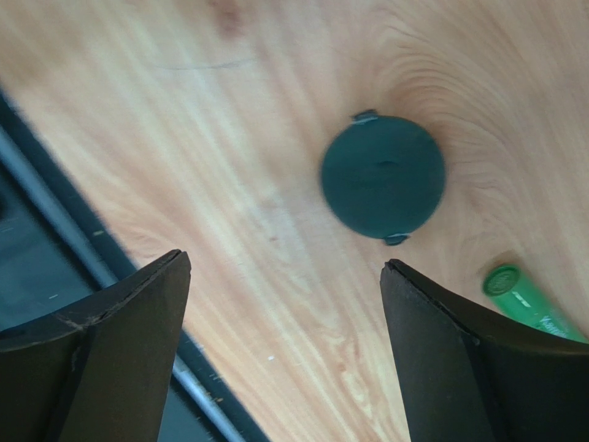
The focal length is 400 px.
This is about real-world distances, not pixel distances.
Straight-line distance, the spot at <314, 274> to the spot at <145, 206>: 9.3 cm.
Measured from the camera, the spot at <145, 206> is 20.2 cm away.
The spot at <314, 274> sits 20.2 cm from the camera.
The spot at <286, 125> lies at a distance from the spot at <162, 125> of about 5.9 cm.
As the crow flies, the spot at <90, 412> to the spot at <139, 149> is 13.9 cm.
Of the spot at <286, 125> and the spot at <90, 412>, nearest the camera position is the spot at <90, 412>.
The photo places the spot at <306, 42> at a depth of 15.7 cm.
